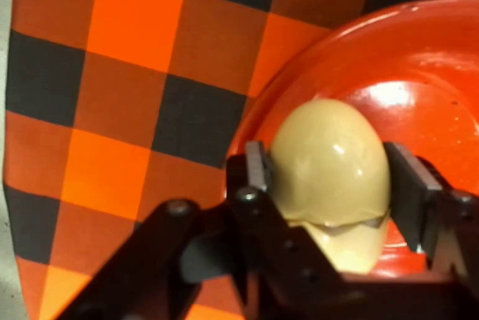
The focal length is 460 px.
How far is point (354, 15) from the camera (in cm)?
21.2
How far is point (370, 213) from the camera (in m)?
0.150
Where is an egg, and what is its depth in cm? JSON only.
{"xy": [330, 187], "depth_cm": 14.7}
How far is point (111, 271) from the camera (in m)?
0.096
